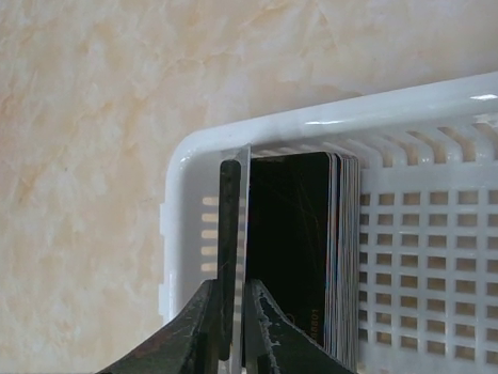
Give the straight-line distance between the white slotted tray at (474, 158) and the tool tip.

9.0 centimeters

